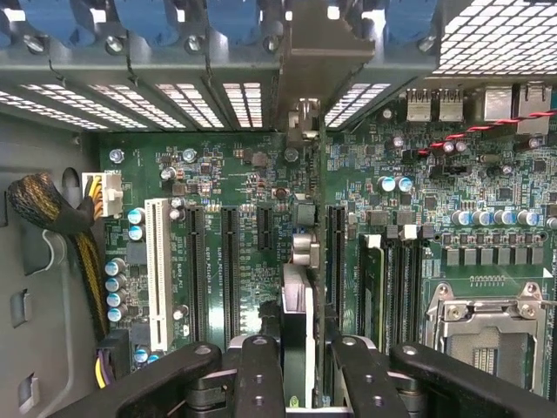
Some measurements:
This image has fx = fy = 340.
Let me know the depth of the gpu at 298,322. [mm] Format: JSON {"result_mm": 122}
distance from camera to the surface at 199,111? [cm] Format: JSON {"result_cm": 15}
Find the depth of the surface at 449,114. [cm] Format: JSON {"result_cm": 18}
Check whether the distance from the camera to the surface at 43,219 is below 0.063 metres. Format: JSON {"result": false}
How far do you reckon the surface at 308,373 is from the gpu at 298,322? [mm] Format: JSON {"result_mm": 18}
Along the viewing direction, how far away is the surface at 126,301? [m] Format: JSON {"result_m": 0.20}
